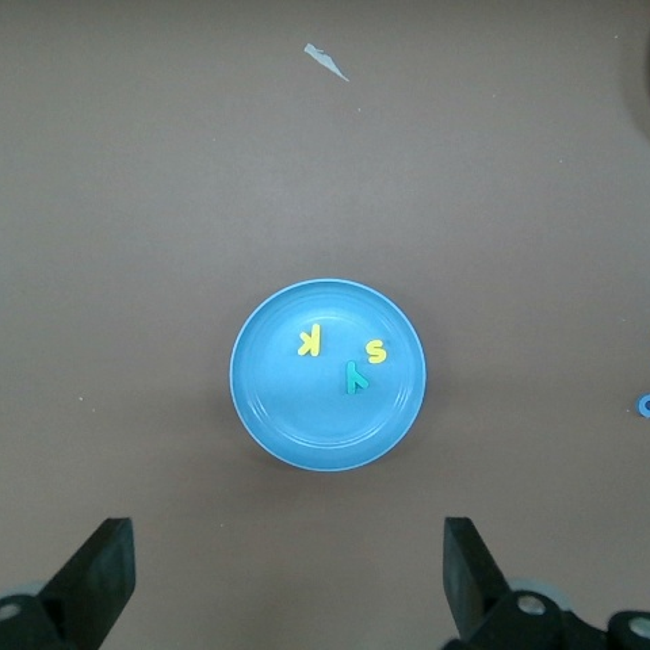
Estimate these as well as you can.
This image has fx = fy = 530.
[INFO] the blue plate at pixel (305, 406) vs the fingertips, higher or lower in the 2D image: Higher.
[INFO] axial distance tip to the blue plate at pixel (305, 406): 38.2 cm.
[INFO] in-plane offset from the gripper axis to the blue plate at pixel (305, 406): Left by 1.0 cm; down by 5.1 cm.
